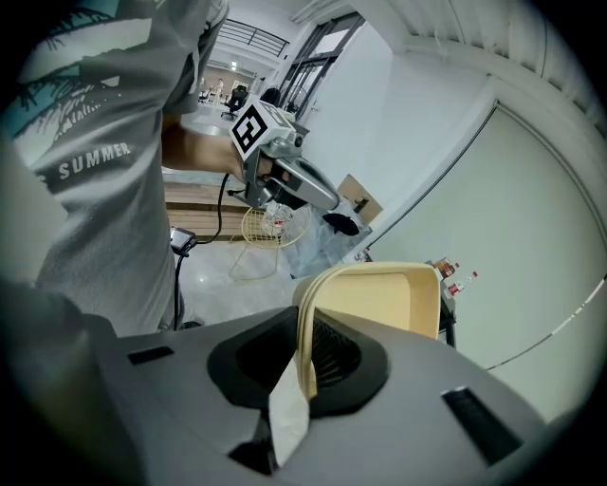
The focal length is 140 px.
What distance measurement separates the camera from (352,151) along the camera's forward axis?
1487 millimetres

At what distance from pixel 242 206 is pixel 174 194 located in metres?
0.78

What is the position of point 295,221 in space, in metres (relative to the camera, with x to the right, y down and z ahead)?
(-0.093, -0.188, 1.448)

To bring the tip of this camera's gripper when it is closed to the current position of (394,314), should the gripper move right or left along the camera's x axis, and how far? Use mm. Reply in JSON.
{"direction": "right", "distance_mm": 117}

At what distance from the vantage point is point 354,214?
1.34 m

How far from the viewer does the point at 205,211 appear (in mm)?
1365

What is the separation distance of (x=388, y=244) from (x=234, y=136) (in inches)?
62.61

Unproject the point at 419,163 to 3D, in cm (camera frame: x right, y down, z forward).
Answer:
(97.6, -64.8, 93.9)

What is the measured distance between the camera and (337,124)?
5.327ft

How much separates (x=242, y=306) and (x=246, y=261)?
45.0cm

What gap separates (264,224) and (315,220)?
0.64 meters

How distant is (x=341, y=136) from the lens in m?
1.58

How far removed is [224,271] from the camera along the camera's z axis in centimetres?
120.8

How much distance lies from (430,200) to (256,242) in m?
1.83

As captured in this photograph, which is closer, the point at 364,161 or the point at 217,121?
the point at 364,161

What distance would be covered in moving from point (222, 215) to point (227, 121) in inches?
130.31

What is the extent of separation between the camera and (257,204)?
0.873ft

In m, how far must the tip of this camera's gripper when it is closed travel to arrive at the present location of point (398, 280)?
0.12

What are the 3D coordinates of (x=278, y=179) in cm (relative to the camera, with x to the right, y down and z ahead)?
(-4.1, -9.5, 21.5)

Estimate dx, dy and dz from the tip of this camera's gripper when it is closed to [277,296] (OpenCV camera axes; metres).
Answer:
(-0.255, 0.494, 1.215)

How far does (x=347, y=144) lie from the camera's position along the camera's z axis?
1.53 metres

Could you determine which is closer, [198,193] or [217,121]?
[198,193]

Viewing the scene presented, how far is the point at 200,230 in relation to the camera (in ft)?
4.01

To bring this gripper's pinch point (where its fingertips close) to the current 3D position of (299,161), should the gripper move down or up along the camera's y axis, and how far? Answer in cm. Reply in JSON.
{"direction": "up", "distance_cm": 18.7}

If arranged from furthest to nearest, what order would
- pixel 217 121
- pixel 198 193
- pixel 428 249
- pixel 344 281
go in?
pixel 217 121, pixel 198 193, pixel 428 249, pixel 344 281

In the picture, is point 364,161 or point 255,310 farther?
point 364,161

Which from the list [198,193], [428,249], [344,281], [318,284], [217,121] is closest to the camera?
[318,284]
